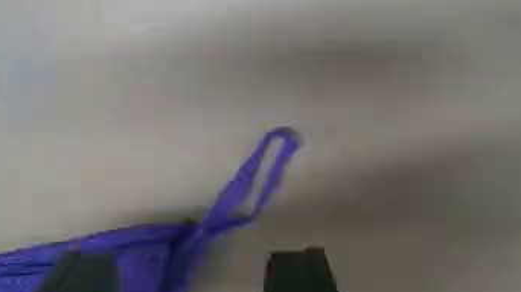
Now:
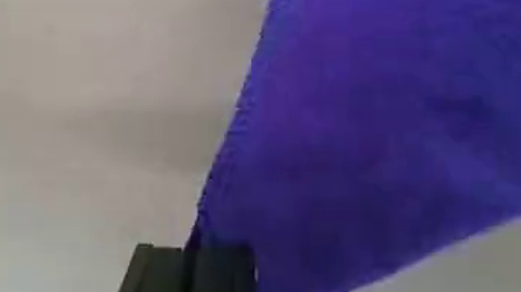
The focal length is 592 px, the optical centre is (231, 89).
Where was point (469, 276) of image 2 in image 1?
out of view
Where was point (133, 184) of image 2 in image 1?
out of view
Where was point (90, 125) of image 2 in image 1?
out of view
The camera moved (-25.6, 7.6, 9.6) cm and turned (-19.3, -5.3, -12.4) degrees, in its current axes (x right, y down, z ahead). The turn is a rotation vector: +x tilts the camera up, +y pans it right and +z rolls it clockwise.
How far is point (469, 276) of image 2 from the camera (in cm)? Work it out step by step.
Match in image 1: out of view, so can't triangulate
Estimated depth: about 25.7 cm
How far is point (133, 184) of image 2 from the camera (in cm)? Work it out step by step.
Match in image 1: out of view, so can't triangulate
Estimated depth: about 28.7 cm
